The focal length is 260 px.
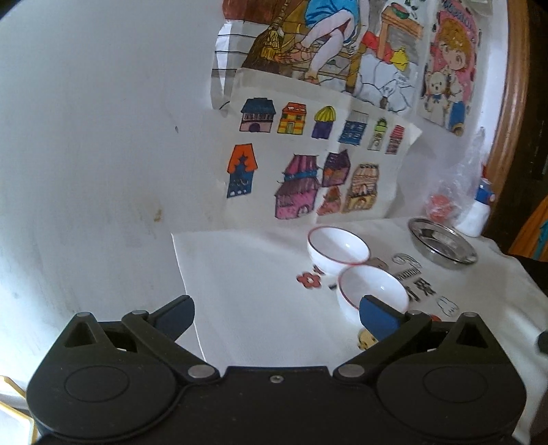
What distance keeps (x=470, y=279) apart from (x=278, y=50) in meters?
0.500

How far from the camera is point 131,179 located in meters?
0.291

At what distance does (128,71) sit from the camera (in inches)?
8.49

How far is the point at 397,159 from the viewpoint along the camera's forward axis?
47.1 centimetres

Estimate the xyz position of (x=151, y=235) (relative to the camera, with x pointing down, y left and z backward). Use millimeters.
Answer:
(-1, 182, -345)

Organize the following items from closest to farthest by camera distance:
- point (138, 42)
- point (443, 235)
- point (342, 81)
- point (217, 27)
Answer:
1. point (138, 42)
2. point (217, 27)
3. point (342, 81)
4. point (443, 235)

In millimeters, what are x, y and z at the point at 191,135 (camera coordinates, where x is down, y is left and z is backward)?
(-128, 108, -297)

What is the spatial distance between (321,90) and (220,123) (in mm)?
156

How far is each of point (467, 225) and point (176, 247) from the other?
67.0 centimetres

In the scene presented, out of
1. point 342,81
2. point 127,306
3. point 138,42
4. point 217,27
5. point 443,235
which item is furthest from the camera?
point 443,235

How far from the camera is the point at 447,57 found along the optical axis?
1.217 feet

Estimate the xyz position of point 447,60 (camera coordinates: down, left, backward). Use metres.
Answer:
(-0.397, -0.386, -0.375)

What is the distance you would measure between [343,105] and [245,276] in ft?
0.961

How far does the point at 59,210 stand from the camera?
0.851 feet

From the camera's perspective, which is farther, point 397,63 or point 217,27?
point 397,63

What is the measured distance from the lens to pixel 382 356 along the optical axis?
0.203ft

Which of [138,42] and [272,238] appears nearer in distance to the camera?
[138,42]

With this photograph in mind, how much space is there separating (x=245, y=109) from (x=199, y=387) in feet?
1.062

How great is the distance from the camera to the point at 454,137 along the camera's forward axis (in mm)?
517

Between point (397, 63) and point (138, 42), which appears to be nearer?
point (138, 42)

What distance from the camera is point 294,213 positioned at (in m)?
0.435

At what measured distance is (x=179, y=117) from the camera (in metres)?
0.278

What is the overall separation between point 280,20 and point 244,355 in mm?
394
